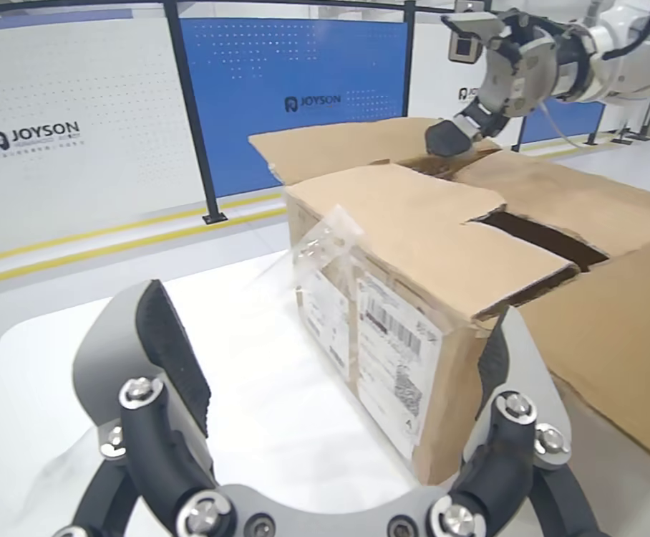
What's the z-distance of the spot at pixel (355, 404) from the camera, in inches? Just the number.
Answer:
12.1
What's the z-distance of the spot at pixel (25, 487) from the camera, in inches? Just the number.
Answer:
9.7
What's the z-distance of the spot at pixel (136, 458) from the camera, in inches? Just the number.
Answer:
2.5
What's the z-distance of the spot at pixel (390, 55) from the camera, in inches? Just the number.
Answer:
90.0
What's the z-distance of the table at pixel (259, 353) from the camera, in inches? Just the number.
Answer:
14.6
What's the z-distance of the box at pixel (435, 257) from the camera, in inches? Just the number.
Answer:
8.1
